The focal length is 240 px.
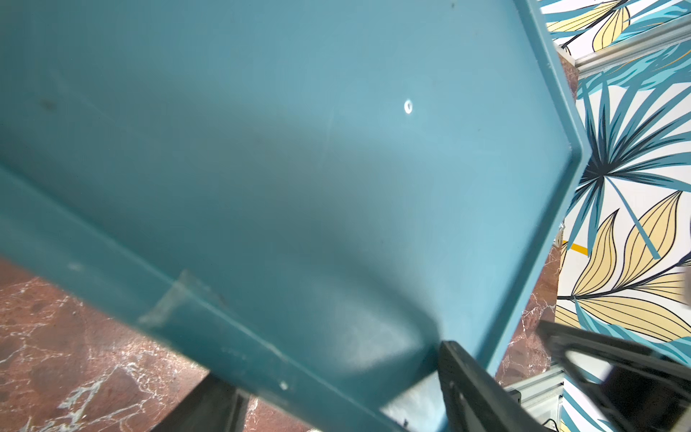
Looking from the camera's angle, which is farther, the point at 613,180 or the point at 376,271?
the point at 613,180

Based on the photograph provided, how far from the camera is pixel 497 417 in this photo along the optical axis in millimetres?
61

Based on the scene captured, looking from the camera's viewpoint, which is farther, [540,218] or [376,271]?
[540,218]

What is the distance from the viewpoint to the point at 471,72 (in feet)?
0.347

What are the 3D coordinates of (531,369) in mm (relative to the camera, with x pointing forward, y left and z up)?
(553, -428, -332)

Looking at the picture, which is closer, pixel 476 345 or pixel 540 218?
pixel 476 345

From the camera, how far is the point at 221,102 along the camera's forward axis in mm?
60

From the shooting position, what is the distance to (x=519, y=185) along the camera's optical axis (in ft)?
0.415

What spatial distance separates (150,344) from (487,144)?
32.2 cm

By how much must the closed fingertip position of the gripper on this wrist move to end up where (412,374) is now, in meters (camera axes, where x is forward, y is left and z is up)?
(0.006, -0.029, -0.013)

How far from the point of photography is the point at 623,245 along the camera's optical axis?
1.805 ft

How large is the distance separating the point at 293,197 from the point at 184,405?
0.058m

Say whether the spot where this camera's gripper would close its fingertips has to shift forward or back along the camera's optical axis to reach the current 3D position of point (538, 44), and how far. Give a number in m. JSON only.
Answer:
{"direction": "forward", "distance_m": 0.029}

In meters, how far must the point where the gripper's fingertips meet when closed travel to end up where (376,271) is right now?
0.034

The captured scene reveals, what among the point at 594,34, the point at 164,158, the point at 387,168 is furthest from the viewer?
the point at 594,34

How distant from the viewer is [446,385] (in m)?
0.089

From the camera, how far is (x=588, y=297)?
58.9 centimetres

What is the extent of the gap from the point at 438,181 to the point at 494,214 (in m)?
0.041

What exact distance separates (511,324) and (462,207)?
0.065 meters

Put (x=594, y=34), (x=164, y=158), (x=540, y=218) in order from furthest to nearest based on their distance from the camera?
(x=594, y=34) → (x=540, y=218) → (x=164, y=158)

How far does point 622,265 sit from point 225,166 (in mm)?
830

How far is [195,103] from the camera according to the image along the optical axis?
0.187 ft

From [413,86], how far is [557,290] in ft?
2.503

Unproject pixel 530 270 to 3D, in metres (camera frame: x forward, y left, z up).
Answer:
(0.128, -0.099, -0.028)

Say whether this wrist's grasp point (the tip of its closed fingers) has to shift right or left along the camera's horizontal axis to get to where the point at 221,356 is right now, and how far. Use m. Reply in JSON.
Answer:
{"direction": "left", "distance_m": 0.032}

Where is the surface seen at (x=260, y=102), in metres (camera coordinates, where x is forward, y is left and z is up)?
(0.064, 0.022, 0.028)

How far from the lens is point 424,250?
97 mm
